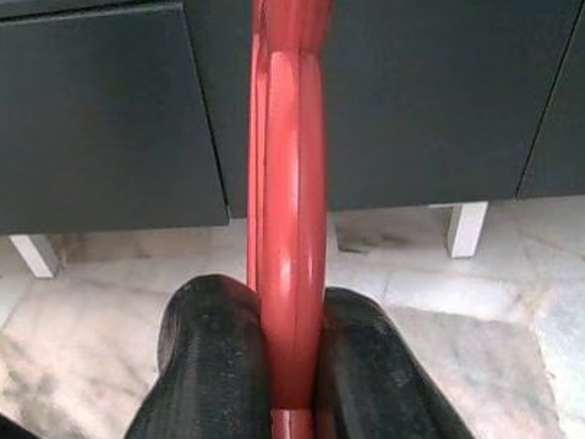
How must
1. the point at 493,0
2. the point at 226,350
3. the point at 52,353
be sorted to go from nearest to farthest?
the point at 226,350, the point at 493,0, the point at 52,353

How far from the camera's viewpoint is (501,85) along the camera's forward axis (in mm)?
643

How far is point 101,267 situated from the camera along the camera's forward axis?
1027 millimetres

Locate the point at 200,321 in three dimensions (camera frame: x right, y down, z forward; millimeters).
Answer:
(-12, 13, 72)

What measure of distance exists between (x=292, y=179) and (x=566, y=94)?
0.654 m

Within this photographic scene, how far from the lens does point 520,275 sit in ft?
3.172

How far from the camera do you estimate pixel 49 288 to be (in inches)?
39.66

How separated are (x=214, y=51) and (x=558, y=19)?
0.331m

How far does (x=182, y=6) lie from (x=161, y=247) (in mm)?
568

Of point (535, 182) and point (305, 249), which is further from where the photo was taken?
point (535, 182)

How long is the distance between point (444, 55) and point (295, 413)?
590mm

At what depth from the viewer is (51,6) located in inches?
21.93

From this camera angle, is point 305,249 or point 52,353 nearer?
point 305,249

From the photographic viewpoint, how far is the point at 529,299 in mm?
936

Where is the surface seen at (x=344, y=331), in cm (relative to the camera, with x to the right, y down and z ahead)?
(0.7, 1.4, 7.5)

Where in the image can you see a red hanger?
[288,184]

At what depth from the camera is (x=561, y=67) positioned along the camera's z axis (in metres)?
0.629

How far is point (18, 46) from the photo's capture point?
1.914ft
